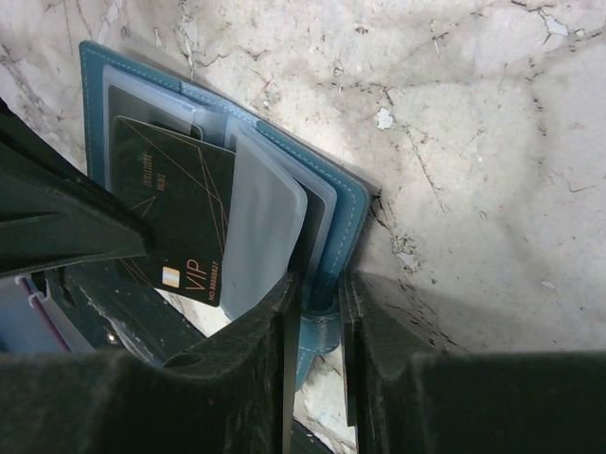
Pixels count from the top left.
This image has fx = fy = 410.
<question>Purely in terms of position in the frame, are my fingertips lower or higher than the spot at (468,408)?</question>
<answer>higher</answer>
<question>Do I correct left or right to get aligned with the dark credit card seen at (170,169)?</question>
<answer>left</answer>
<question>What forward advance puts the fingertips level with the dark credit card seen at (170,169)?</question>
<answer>5 centimetres</answer>
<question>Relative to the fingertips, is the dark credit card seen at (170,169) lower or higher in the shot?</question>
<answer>higher</answer>
